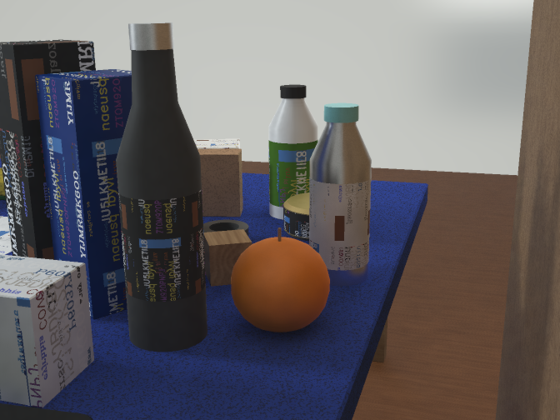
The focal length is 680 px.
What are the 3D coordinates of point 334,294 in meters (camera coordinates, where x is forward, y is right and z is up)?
(0.596, 0.047, -0.073)

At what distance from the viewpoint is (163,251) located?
0.474 metres

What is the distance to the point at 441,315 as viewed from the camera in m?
2.690

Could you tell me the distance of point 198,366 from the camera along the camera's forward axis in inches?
18.74

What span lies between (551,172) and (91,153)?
0.335m

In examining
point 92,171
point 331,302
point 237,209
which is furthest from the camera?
point 237,209

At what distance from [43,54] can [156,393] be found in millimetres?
292

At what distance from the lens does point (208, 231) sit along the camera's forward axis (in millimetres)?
708

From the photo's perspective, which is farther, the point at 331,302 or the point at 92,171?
the point at 331,302

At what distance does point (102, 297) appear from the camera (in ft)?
1.799

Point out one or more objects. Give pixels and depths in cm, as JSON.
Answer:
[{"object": "bottle", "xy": [160, 203], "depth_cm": 46.5}]

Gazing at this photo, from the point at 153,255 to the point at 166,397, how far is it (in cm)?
9.7

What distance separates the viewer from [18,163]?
0.577 meters

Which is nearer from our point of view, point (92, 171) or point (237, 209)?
point (92, 171)

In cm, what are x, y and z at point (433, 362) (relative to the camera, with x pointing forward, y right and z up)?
(233.6, 51.7, -51.3)

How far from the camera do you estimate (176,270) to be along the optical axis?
1.578 feet

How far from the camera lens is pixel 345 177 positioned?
0.587 m

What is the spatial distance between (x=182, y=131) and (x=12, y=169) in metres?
0.210
